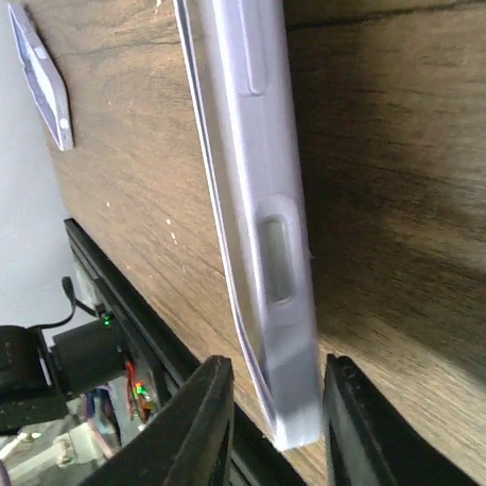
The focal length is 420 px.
The sideways and vertical offset from the gripper's axis to the white phone case located at [229, 16] is 0.4 in to the left and 3.0 in up.
The axial distance from the jaws to the white phone case located at [229, 16] is 0.5 in.
